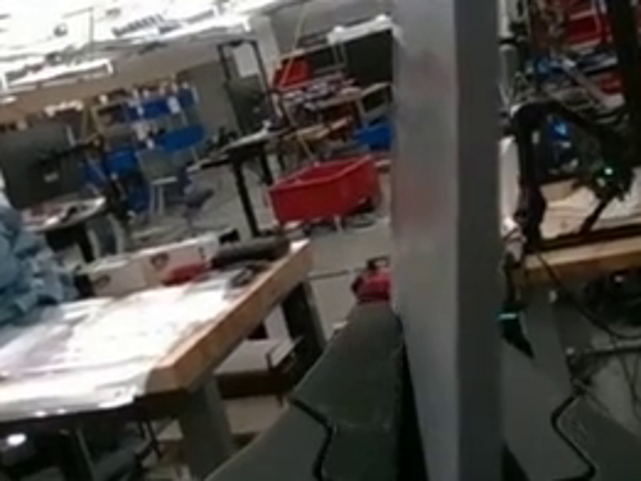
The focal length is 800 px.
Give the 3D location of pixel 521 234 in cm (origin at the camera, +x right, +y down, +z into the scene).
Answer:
(57.2, -1.9, 225.1)

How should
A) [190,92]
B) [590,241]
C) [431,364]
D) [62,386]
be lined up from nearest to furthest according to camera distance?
[431,364] < [62,386] < [590,241] < [190,92]

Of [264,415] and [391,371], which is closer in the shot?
[391,371]

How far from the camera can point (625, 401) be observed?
9.130 feet

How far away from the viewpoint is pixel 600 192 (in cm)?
233.4

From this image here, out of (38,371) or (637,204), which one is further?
(637,204)

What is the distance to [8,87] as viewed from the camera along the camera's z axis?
5.21 meters

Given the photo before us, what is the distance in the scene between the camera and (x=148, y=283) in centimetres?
200.8

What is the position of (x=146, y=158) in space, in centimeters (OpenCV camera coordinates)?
(-114.9, -54.7, 526.1)

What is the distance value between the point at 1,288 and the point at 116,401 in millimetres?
663

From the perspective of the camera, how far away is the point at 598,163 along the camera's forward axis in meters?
2.43

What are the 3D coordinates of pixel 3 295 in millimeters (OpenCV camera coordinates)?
(-735, 127, 1868)

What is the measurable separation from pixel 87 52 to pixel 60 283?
12.046 feet

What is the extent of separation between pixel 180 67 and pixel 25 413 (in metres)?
4.18

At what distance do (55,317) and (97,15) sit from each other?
3909 mm

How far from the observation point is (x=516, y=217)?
232.6cm

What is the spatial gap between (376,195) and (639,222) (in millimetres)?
2504

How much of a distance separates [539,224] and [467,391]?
229.7 centimetres

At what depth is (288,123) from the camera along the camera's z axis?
5.33m

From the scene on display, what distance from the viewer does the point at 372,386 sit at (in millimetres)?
77

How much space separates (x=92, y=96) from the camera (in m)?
5.25

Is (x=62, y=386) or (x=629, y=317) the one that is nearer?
(x=62, y=386)

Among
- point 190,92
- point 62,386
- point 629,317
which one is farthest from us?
point 190,92
